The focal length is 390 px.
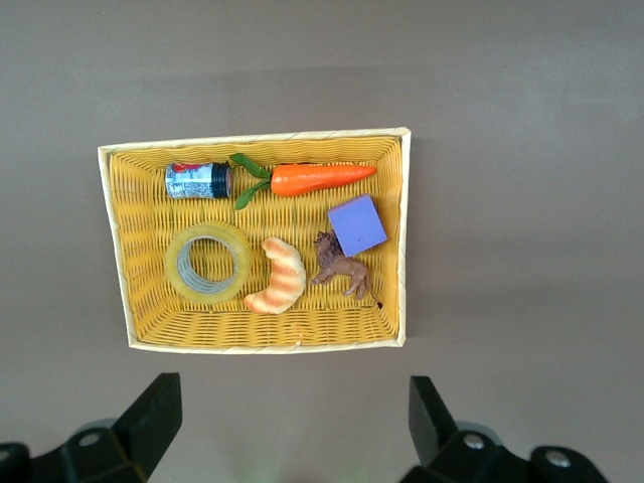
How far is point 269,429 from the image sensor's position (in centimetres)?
64.0

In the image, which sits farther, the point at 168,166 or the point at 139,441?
the point at 168,166

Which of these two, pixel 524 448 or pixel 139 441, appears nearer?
pixel 139 441

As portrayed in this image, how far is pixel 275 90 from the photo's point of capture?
0.529 meters

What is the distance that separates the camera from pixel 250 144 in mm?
487

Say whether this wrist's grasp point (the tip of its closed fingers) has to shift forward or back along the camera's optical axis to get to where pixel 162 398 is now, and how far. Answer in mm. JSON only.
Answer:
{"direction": "back", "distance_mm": 31}

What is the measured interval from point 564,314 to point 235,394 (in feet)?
1.736

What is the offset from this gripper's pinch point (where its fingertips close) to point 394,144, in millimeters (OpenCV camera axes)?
(100, -185, 332)

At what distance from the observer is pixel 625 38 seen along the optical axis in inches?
20.13

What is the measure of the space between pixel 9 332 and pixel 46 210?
212 mm

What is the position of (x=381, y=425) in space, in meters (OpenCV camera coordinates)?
(0.094, 0.299, 0.635)

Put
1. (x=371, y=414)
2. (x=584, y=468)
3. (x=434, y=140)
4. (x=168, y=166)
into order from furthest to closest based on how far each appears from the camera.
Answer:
(x=371, y=414)
(x=434, y=140)
(x=168, y=166)
(x=584, y=468)

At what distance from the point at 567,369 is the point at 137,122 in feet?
2.449

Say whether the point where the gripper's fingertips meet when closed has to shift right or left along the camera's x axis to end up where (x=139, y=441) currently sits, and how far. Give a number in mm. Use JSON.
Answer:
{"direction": "left", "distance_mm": 45}

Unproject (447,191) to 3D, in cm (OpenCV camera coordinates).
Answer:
(17.5, -7.3, 55.5)

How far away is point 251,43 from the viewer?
0.518m

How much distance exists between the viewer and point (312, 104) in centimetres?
53.3

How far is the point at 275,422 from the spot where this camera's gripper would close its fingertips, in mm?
533

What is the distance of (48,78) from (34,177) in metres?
0.140

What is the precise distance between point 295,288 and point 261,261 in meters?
0.071

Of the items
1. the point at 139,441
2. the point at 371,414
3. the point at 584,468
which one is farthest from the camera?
the point at 371,414

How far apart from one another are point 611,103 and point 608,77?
3.3cm

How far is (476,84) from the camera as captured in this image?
0.525m

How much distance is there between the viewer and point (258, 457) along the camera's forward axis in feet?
2.137

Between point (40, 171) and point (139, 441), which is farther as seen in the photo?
point (40, 171)

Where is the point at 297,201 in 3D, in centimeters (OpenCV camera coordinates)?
(-3.9, -5.9, 55.6)

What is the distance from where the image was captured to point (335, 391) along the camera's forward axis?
62.4 cm
